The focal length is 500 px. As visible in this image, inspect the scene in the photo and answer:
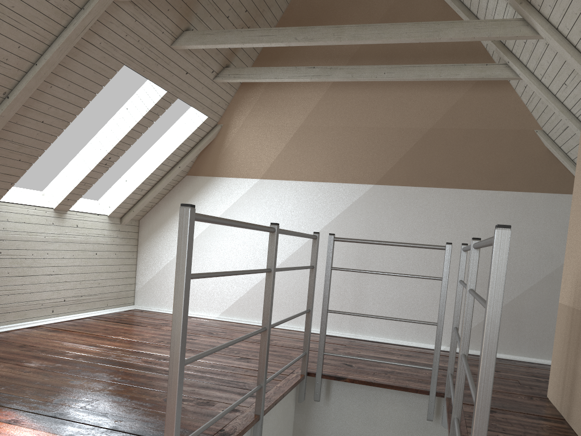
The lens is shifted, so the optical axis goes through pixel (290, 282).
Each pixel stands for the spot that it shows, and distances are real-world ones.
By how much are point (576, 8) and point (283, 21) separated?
6.56 feet

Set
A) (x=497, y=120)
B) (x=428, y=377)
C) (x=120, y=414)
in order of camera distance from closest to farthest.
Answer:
(x=120, y=414) → (x=428, y=377) → (x=497, y=120)

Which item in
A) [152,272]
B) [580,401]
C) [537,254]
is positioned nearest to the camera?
[580,401]

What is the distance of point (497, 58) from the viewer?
3.24 metres

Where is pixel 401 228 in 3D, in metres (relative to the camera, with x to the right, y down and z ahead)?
(0.91, -0.45, 4.09)

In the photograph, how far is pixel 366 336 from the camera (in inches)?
165

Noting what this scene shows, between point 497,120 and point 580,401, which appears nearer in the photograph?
point 580,401

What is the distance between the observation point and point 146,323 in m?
4.09

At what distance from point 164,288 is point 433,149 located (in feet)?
8.83

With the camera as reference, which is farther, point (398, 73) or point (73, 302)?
point (73, 302)

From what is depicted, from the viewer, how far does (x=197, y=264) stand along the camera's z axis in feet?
15.2

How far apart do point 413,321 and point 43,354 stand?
2104 mm

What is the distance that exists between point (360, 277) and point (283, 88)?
1629 millimetres

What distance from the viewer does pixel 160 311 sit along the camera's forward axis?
185 inches

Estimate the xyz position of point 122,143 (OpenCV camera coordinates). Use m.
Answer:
(-1.19, -0.99, 3.55)

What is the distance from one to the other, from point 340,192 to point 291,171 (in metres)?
0.46

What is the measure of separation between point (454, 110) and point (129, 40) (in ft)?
7.32

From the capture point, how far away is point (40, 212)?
3572mm

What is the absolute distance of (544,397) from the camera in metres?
2.84

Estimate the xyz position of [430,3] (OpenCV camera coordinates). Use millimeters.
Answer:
(898, -1793, 3205)

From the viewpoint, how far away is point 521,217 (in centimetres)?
384

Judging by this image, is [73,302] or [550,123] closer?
[550,123]

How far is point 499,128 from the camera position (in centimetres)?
357
